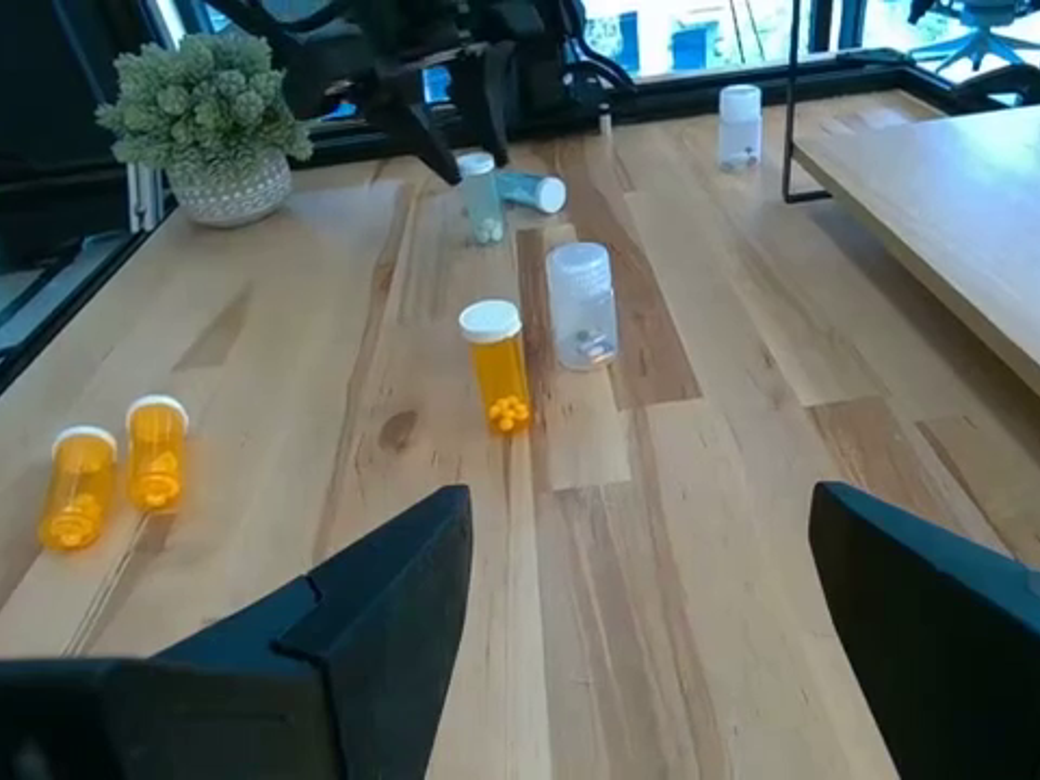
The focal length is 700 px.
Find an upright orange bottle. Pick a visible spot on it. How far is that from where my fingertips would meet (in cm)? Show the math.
Where the fingertips would meet: at (653, 511), depth: about 10.9 cm
Upright orange bottle: at (497, 362), depth: about 31.6 cm
Forward = object depth - fingertip depth = 31.6 - 10.9 = 20.7 cm
Right of the fingertips: about -5.0 cm
Down from the fingertips: about -3.1 cm
Straight-line distance = sqrt(forward^2 + right^2 + down^2) = sqrt(20.7^2 + (-5.0)^2 + (-3.1)^2) = 21.5 cm
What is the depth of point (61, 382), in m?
0.422
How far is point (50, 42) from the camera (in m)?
0.659
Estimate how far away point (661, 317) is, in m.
0.416
